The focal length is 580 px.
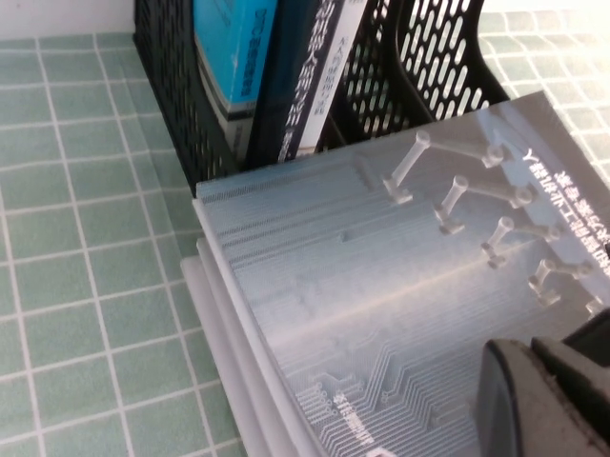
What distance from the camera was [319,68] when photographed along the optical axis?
29.7cm

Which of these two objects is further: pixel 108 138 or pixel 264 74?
pixel 108 138

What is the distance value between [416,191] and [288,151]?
0.267 ft

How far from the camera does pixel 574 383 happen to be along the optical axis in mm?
92

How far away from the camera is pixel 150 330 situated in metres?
0.384

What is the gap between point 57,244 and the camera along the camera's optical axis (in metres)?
0.395

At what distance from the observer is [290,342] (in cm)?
28.8

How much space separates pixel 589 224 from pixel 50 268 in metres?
0.347

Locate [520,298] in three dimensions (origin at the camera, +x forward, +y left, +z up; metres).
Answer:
(0.324, -0.124, -0.035)

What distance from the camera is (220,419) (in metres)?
0.368

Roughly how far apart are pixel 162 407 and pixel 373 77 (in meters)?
0.322

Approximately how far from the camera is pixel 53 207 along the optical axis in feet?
1.335

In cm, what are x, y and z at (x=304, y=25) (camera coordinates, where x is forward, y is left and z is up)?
(27.3, -0.3, 9.9)

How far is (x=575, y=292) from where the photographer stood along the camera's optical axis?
33.3 centimetres

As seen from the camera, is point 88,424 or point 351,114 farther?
point 351,114

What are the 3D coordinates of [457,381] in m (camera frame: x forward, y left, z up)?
(0.292, -0.080, -0.073)

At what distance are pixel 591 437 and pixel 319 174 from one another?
0.277 metres

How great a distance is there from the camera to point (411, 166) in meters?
0.360

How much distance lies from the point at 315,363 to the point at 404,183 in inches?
5.09

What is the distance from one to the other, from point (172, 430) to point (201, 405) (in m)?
0.023
